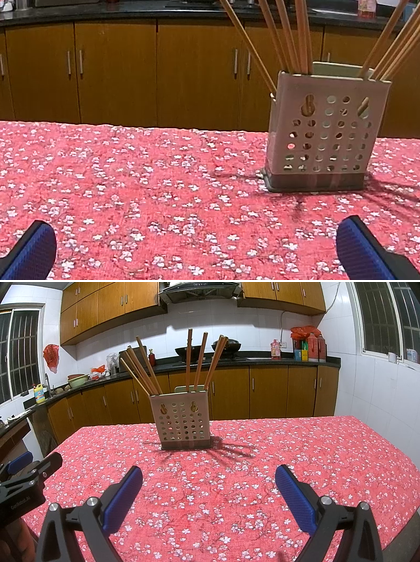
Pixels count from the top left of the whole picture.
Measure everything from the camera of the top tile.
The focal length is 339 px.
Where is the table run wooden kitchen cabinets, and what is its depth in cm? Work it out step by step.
Position in the image: (116, 70)
Edge pixels: (80, 74), (156, 73)
Size in pixels = √((156 − 80)² + (74 − 73)²) = 76 px
Physical size ≈ 35.3 cm
Depth = focal length × physical size ÷ size in pixels = 339 × 35.3 ÷ 76 = 157.5 cm
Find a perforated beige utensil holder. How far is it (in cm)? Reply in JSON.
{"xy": [324, 133], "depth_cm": 35.9}
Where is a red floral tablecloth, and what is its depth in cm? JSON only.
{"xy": [143, 207], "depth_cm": 35.1}
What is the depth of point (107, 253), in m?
0.28
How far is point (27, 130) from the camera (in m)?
0.51
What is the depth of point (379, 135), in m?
1.63
